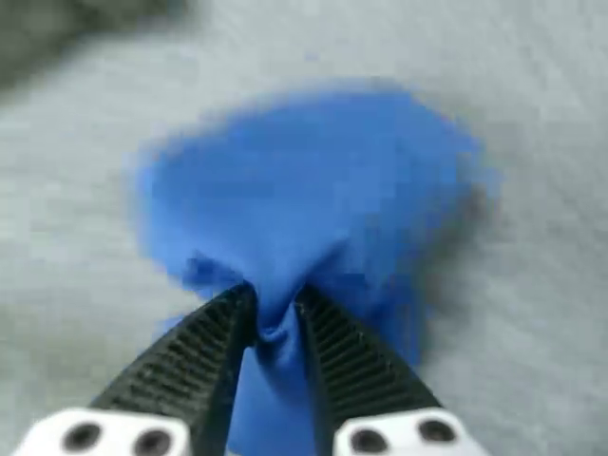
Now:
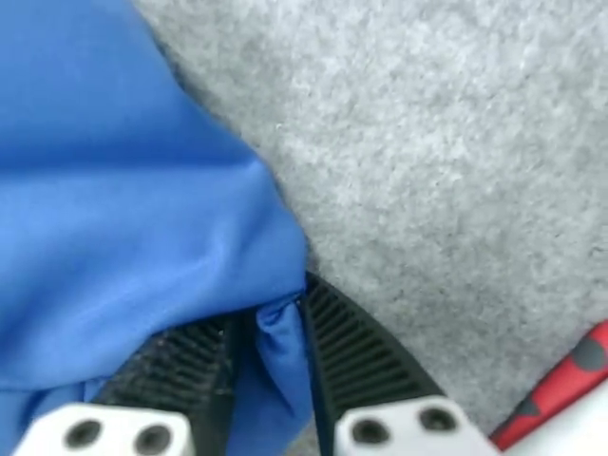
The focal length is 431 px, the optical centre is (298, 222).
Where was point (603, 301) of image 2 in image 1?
out of view
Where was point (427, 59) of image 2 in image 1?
out of view
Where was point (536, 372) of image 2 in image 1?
out of view
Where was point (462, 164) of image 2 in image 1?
out of view
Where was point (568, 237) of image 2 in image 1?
out of view
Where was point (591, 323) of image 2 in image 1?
out of view
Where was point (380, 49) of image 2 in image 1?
out of view
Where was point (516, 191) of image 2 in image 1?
out of view
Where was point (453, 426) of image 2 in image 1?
on the gripper
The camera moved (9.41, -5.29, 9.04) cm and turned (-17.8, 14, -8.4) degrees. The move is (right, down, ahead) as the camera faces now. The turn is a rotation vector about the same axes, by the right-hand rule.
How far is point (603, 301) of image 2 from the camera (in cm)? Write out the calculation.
In image 1: out of view, so can't triangulate
Depth ~ 11.9 cm
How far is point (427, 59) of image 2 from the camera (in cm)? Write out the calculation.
In image 1: out of view, so can't triangulate
Depth ~ 9.9 cm
